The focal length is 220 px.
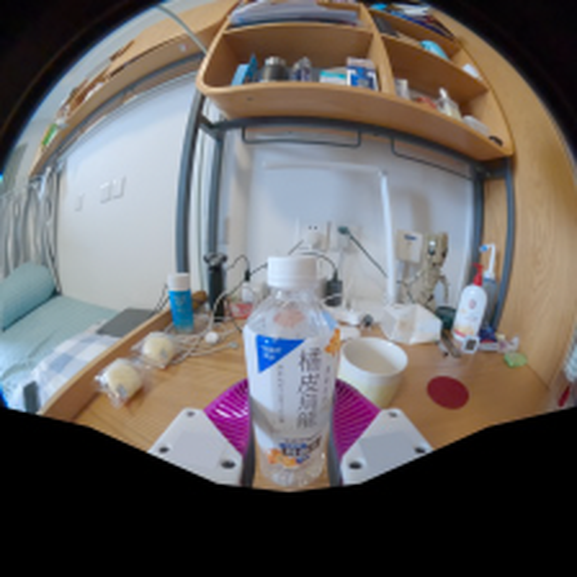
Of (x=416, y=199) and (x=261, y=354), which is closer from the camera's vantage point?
(x=261, y=354)

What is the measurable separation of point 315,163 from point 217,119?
35.0 cm

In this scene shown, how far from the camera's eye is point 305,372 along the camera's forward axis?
9.5cm

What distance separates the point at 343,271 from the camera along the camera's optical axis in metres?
0.632

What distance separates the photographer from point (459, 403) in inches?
9.16

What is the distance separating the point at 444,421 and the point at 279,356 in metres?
0.291

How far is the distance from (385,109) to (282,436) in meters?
0.540

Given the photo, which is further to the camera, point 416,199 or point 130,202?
point 130,202

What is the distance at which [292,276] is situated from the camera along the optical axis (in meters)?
0.101

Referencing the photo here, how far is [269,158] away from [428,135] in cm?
45.1

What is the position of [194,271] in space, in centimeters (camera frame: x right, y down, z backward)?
(-30.1, -4.9, -66.6)

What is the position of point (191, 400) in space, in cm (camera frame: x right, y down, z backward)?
(-13.2, 15.2, -25.4)

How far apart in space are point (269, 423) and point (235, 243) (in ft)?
1.947

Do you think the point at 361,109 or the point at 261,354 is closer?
the point at 261,354

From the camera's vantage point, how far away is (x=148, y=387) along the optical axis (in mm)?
257

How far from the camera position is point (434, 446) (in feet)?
0.560

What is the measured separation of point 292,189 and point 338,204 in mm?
136

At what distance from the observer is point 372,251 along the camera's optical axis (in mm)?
611

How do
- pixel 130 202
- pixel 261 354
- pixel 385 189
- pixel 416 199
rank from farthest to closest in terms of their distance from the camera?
pixel 130 202 → pixel 416 199 → pixel 385 189 → pixel 261 354

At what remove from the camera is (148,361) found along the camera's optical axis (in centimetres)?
29.3

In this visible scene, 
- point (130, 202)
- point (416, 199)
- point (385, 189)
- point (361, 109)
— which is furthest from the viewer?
point (130, 202)

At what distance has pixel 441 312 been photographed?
0.521 m

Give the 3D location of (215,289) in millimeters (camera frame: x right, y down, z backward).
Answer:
(-167, 6, -484)
